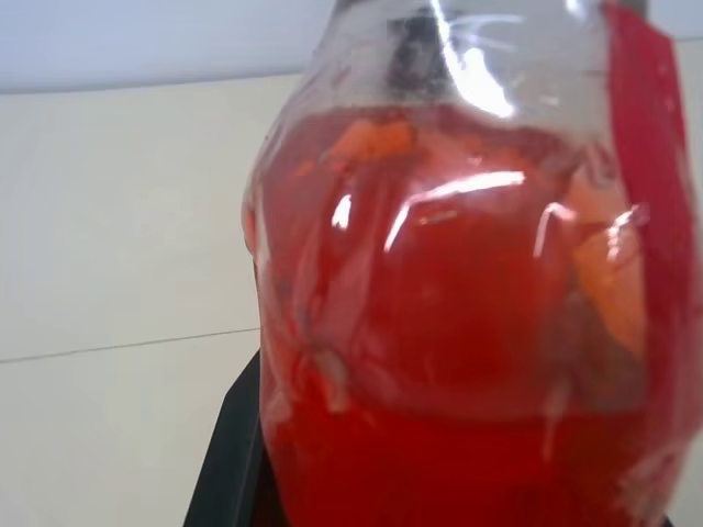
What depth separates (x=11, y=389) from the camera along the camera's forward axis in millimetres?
188

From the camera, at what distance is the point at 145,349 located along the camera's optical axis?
20.4cm

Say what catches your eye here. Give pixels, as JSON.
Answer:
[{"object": "drink", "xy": [460, 329]}]

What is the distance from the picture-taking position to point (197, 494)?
0.06 m

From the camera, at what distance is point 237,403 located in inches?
2.85

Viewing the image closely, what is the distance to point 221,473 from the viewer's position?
62mm

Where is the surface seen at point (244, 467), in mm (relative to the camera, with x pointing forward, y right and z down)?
(62, -16, 29)

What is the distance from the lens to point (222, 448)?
0.07 metres

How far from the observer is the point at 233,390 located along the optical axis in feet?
0.25

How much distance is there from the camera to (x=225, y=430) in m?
0.07
